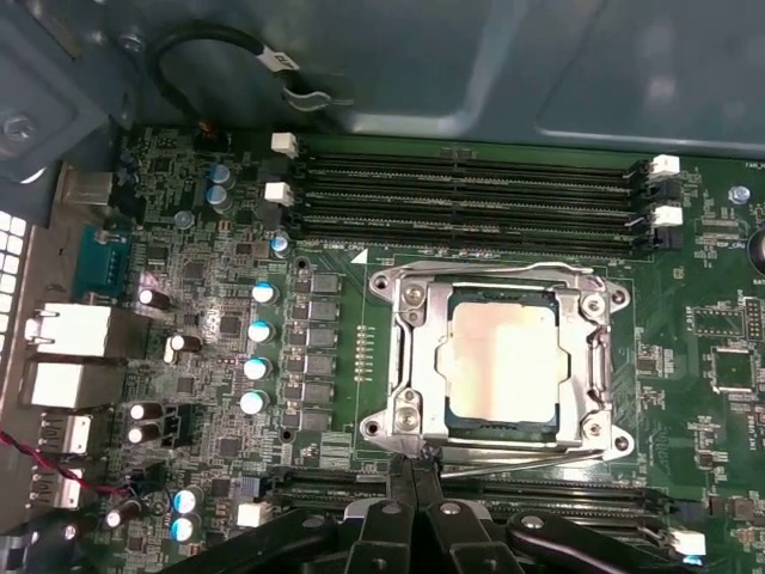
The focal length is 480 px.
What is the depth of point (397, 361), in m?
0.18
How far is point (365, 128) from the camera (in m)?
0.20
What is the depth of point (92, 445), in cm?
16.8
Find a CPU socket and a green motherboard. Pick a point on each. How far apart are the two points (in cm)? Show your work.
CPU socket: at (500, 367), depth ~ 17.6 cm
Green motherboard: at (686, 353), depth ~ 18.6 cm
Gap across the image ~ 7.7 cm
Depth gap = 18.6 - 17.6 = 1.0 cm
Distance = sqrt(gap across the image**2 + depth gap**2) = sqrt(7.7**2 + 1.0**2) = 7.8 cm
